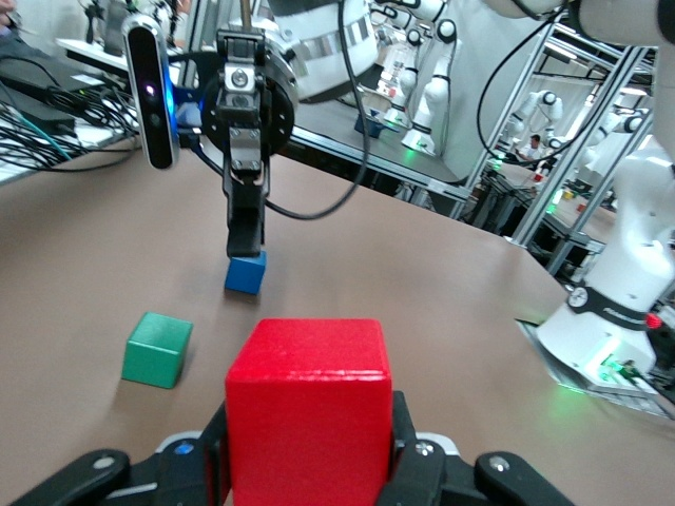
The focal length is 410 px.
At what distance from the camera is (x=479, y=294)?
947 millimetres

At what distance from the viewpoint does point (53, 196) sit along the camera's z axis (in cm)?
67.0

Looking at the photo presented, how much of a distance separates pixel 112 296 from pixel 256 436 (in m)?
0.47

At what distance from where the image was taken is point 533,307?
99.9cm

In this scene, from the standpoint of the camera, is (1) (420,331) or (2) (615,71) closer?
(1) (420,331)

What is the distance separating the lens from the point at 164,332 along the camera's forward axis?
41.1cm

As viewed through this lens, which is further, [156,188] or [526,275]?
[526,275]

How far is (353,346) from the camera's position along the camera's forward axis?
0.14m

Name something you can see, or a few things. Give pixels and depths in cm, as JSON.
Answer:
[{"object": "green cube", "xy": [157, 350], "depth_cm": 39.0}, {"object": "red block", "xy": [309, 407], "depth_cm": 12.1}, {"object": "blue cube", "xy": [246, 274], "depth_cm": 59.5}]

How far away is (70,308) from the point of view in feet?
1.54

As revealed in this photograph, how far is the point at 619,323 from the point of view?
73.3 cm

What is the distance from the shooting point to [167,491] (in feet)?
0.31

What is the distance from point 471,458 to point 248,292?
0.38 m

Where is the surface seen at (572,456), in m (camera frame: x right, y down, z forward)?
(0.314, 0.270, 0.549)

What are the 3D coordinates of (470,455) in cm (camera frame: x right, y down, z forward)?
(15.6, 23.8, 48.7)

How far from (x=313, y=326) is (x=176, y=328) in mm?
312

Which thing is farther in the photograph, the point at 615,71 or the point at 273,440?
the point at 615,71

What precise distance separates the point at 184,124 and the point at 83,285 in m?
0.28
